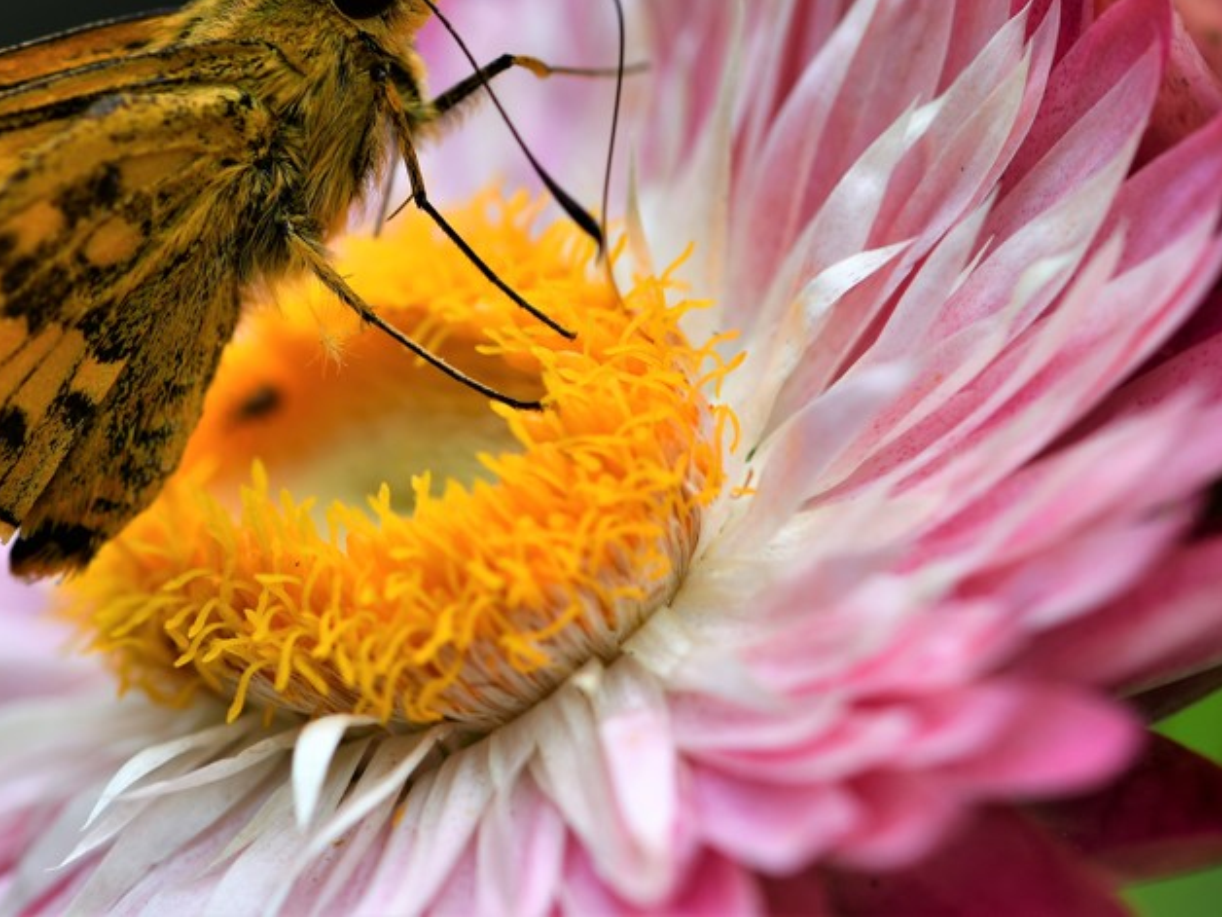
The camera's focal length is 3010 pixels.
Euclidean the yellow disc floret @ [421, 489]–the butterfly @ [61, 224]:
10 millimeters
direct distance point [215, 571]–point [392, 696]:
6 millimeters
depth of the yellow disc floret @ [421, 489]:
70 millimeters
